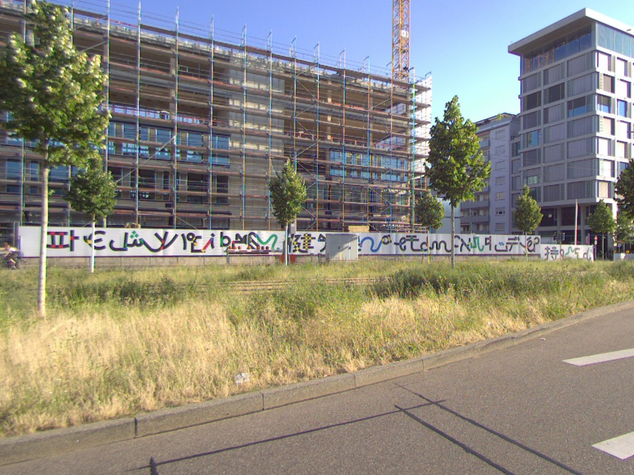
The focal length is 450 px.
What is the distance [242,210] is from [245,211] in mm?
298

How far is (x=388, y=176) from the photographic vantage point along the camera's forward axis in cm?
5153

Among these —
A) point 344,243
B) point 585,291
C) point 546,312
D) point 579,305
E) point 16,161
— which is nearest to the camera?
point 546,312

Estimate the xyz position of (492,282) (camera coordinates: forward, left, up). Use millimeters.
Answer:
(10453, -4212, -1050)

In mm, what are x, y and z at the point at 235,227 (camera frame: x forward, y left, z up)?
(39118, 6745, 809)

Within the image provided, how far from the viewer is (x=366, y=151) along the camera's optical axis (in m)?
53.8

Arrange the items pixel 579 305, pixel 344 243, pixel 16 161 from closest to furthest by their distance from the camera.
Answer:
pixel 579 305
pixel 344 243
pixel 16 161

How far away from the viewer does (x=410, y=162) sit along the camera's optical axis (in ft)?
173

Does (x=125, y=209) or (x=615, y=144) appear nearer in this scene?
(x=125, y=209)

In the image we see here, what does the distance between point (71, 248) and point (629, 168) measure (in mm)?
34946

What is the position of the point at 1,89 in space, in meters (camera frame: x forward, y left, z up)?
(8.56, 5.50, 2.51)

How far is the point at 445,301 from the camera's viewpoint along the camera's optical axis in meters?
8.85

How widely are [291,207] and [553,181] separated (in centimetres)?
5842

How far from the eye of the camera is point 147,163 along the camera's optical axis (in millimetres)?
41542

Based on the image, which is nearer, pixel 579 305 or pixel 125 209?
pixel 579 305

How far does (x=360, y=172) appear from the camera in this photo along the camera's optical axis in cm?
5121

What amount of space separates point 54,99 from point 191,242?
28.9 metres

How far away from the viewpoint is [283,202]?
2617 cm

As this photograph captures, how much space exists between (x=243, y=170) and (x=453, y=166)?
34.6 m

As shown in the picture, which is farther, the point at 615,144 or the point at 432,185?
the point at 615,144

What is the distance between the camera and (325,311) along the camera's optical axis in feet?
23.8

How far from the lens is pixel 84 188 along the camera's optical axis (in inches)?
890

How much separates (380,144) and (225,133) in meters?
18.1
